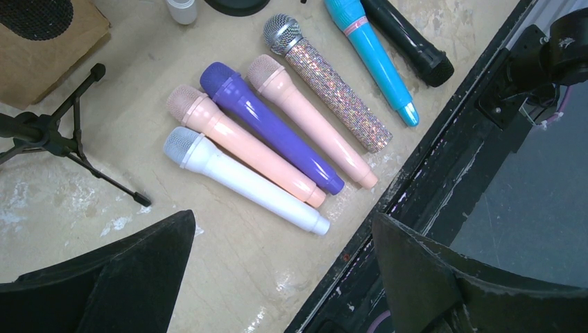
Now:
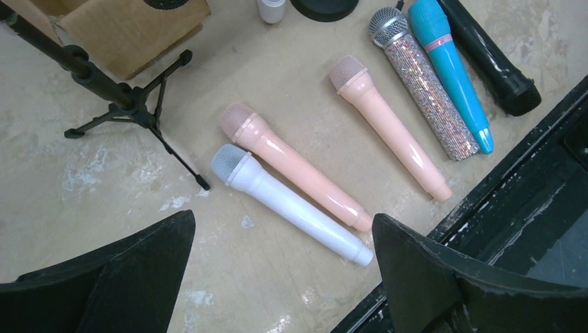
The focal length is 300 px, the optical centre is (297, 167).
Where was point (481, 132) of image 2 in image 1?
[406, 107]
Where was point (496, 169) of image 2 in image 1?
[424, 138]
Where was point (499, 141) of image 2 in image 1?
[424, 111]
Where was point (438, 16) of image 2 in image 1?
[351, 0]
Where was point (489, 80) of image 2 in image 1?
[407, 56]
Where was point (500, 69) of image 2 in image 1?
[415, 45]
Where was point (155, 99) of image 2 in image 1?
[71, 122]
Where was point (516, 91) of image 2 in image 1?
[432, 64]
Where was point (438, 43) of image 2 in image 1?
[355, 26]
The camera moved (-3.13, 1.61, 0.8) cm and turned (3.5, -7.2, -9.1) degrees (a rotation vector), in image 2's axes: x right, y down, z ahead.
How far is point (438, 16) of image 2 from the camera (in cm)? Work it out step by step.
In image 1: (351, 0)
Lens distortion: small
Without the rotation = (351, 0) rotated by (-3.5, 7.2, 9.1) degrees = (413, 31)
Parallax in x = 413 - 438 = -25 px
Pixels from centre = 413 - 297 = 116 px
Depth = (focal length * move right - pixels from centre * move ahead) / parallax = (300 * (-3.13) - 116 * 0.8) / (-25) = (-939 - 92.8) / (-25) = -1031.8 / (-25) = 41.3 cm
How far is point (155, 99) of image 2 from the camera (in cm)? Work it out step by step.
In image 1: (71, 122)
Lens distortion: small
Without the rotation = (71, 122) rotated by (-3.5, 7.2, 9.1) degrees = (134, 114)
Parallax in x = 134 - 155 = -21 px
Pixels from centre = 134 - 297 = -163 px
Depth = (focal length * move right - pixels from centre * move ahead) / parallax = (300 * (-3.13) - (-163) * 0.8) / (-21) = (-939 - (-130.4)) / (-21) = -808.6 / (-21) = 38.5 cm
